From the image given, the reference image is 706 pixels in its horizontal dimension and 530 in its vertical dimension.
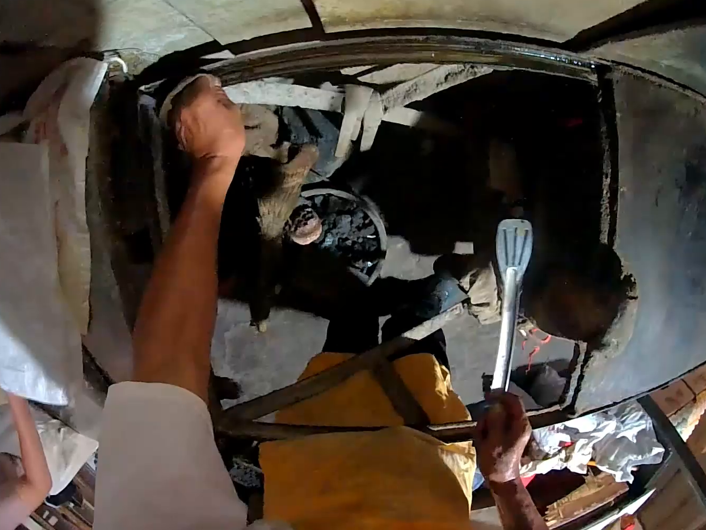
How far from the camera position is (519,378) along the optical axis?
1240mm

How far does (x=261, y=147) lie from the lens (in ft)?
2.04

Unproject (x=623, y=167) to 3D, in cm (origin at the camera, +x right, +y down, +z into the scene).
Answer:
(39.6, -13.7, 33.2)

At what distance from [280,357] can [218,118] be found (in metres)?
1.10

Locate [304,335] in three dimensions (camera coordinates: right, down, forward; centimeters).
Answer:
(-18.1, 26.4, 119.1)

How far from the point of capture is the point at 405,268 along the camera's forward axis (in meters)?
1.16

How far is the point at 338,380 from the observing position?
64.7cm

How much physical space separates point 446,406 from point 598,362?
306mm

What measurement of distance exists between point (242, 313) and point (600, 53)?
131.8 cm

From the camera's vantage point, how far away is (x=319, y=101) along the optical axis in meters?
0.50

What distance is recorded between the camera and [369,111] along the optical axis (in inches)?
21.36

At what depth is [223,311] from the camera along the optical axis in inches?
48.21

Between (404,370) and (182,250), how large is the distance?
51.3 cm

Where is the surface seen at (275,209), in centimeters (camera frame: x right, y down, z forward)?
(-20.4, -14.5, 82.3)

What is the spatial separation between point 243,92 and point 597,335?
0.69m

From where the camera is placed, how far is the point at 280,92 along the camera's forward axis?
452mm

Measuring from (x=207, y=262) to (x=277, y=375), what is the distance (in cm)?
111.4

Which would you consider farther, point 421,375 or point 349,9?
point 421,375

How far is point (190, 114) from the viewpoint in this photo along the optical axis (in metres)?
0.31
